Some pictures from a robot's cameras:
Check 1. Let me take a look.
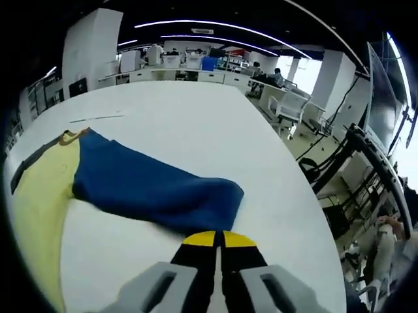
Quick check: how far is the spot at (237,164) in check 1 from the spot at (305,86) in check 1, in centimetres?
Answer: 478.6 centimetres
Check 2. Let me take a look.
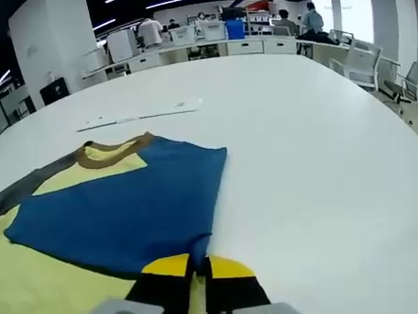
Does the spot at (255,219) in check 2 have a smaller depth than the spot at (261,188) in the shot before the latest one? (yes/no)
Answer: Yes
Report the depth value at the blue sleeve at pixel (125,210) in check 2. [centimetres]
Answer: 16.4 centimetres
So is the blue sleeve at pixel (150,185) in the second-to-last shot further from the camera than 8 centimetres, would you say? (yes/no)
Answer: Yes
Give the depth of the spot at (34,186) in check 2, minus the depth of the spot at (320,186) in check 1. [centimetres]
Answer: -21.6 centimetres
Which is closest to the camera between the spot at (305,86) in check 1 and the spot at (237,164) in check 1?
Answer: The spot at (237,164) in check 1
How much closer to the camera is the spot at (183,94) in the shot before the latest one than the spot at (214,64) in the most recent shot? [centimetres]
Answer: 15.8 centimetres
